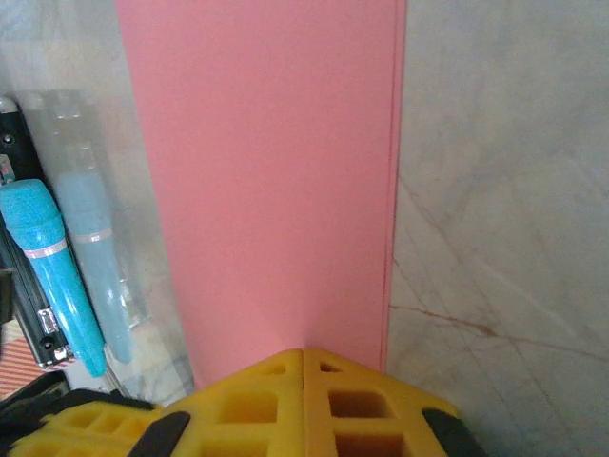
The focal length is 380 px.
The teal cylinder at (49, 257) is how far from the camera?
Approx. 34.8 centimetres
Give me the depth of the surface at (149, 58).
Approx. 9.7 centimetres
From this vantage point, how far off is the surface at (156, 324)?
Approx. 19.3 centimetres
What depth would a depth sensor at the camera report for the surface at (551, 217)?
Approx. 3.9 centimetres
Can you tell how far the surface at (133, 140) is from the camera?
Approx. 12.8 centimetres
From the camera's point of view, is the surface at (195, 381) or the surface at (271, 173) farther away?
The surface at (195, 381)
